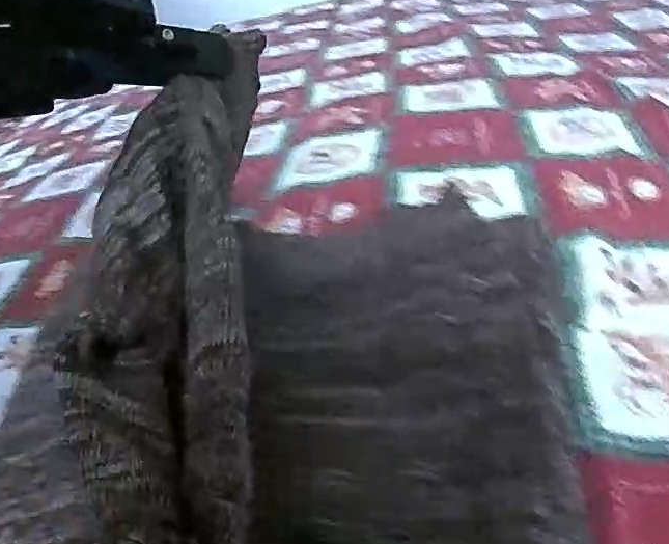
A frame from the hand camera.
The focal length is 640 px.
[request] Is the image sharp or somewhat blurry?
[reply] Somewhat blurry
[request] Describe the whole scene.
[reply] A black gripper at the upper left holds up part of a dark, greyish-brown knitted item. The rest of the item lies spread on a cloth with a checked pattern of red and white squares, with green borders around the white ones.
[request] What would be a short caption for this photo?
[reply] Gripper holding dark knitted fabric over a patterned cloth
[request] Depth to the brown knitted garment at <395, 435>, please.
[reply] 22.2 centimeters.
